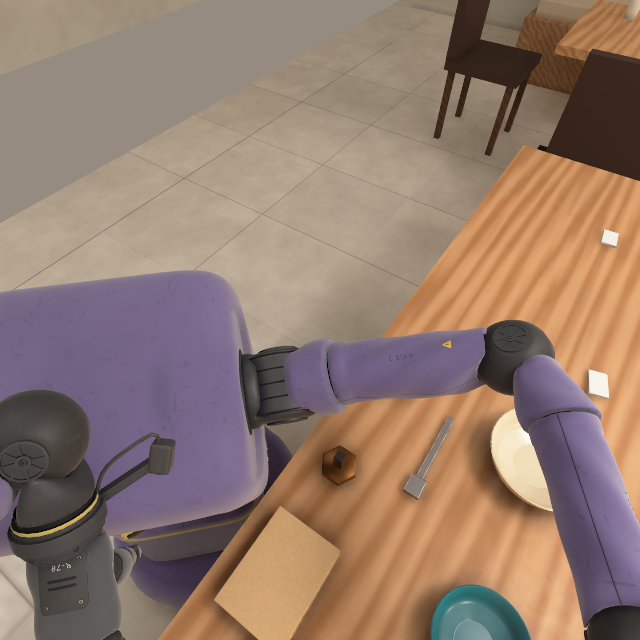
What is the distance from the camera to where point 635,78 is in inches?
60.48

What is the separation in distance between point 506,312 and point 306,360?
64.7cm

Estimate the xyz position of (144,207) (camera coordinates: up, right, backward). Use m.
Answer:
(0.628, -0.980, -2.458)

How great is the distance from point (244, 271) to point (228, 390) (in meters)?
1.641

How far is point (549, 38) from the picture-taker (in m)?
3.237

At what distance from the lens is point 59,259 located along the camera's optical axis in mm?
2190

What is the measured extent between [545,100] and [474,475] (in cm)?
349.1

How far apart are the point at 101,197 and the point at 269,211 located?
972 millimetres

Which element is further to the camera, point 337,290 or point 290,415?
point 337,290

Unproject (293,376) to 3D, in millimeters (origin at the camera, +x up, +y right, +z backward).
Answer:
(-75, -35, -585)

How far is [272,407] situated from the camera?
0.588 metres

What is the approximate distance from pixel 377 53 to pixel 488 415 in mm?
3902

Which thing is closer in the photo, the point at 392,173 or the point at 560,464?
the point at 560,464

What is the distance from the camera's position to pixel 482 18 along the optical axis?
266.1 centimetres

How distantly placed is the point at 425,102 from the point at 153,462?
3.524 metres

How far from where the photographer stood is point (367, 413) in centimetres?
87.0

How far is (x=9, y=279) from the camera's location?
210.1 cm

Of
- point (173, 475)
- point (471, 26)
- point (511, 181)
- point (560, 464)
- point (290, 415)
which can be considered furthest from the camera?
point (471, 26)

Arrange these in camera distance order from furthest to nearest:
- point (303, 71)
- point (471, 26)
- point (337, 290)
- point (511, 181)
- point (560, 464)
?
point (303, 71)
point (471, 26)
point (337, 290)
point (511, 181)
point (560, 464)

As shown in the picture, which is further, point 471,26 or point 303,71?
point 303,71

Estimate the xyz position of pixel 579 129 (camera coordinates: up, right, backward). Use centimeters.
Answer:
(75.0, 102.2, -173.4)

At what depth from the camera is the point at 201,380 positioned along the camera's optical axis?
1.848ft

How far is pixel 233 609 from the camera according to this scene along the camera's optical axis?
63.5cm
